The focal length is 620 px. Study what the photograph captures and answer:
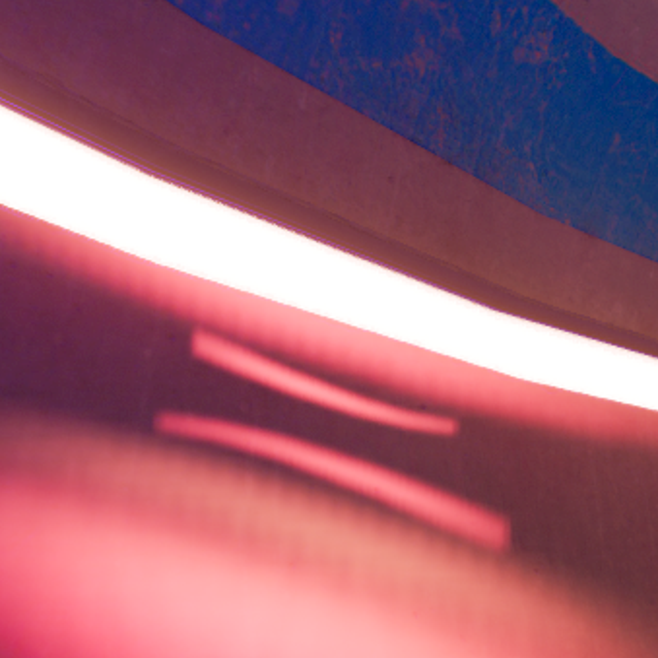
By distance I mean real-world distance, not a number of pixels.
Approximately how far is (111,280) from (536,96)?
4.45 m

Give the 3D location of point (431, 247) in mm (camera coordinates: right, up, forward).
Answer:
(920, 676, 5735)

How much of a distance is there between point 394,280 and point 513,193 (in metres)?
1.47

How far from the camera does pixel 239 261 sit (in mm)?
5190

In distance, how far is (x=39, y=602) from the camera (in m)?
2.93

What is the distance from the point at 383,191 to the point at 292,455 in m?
2.44

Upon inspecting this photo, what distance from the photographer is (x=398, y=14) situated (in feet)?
17.9

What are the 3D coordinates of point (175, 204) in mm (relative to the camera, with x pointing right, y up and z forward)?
(-1172, 901, 4957)

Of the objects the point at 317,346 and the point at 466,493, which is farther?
the point at 466,493

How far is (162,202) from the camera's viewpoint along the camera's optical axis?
193 inches

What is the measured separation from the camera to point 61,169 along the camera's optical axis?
14.6 ft

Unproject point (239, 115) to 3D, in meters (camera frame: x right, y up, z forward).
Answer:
(-0.64, 1.48, 4.77)

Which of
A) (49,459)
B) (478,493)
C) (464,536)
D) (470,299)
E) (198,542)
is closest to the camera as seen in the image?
(49,459)

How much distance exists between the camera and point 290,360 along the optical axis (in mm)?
4611

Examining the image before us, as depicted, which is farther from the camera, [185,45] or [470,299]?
[470,299]

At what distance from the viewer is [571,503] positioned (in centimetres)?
588

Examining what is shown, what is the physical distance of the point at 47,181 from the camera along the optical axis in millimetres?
4386

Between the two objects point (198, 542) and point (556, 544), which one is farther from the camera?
point (556, 544)

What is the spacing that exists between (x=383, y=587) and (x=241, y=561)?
114cm

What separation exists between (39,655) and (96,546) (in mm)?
596

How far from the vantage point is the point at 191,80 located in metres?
4.58

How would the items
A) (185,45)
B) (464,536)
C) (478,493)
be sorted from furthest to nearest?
(478,493)
(464,536)
(185,45)

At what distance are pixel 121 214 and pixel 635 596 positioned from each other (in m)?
5.76
